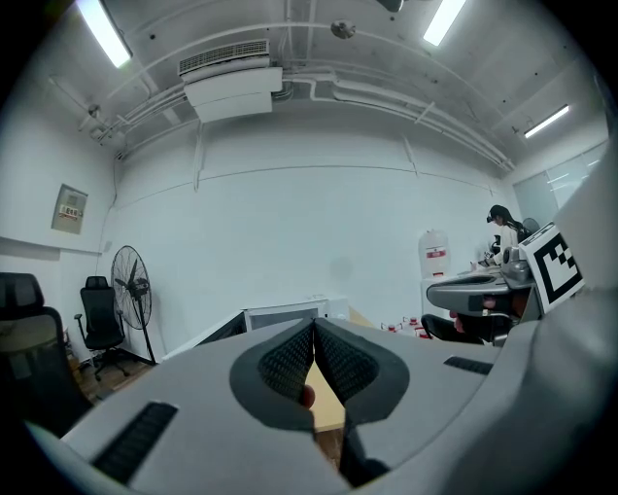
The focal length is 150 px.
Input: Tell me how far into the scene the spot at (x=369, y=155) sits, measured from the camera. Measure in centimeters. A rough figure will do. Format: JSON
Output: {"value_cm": 147}
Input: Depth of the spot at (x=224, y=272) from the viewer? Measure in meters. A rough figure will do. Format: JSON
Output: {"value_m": 1.17}
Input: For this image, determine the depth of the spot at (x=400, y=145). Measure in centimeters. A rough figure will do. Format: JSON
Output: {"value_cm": 155}
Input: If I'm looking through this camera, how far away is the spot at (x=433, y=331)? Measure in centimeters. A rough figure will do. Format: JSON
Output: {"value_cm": 65}
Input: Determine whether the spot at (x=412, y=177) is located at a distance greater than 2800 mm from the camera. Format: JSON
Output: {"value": false}
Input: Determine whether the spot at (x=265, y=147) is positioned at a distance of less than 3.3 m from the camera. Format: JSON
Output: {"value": true}
